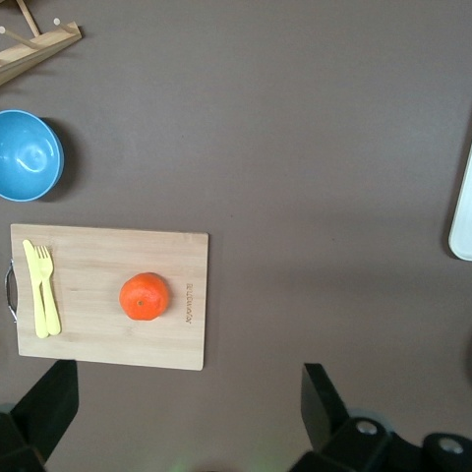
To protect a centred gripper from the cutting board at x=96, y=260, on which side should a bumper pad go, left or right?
left
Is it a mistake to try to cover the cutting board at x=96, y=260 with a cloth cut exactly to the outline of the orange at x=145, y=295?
yes
